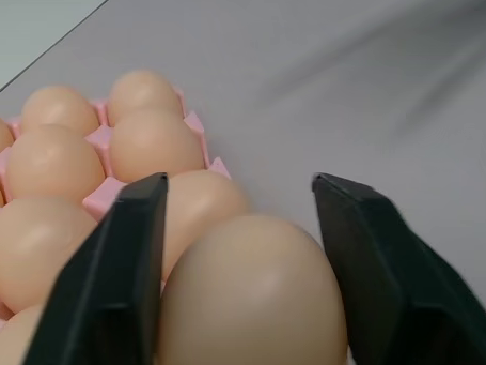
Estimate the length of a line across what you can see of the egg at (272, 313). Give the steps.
Actual span ≈ 3.3 cm
Edges: (162, 304), (344, 319)
Apparent span = sqrt((344 - 162)^2 + (319 - 304)^2) = 183 px
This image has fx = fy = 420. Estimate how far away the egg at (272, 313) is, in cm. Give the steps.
Distance from the camera = focal length * actual span / apparent span = 420 * 3.3 / 183 = 7.6 cm
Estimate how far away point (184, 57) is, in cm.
31.9
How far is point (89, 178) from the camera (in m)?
0.167
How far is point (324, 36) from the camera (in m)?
0.323
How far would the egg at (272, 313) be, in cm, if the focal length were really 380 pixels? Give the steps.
Distance from the camera = focal length * actual span / apparent span = 380 * 3.3 / 183 = 6.9 cm
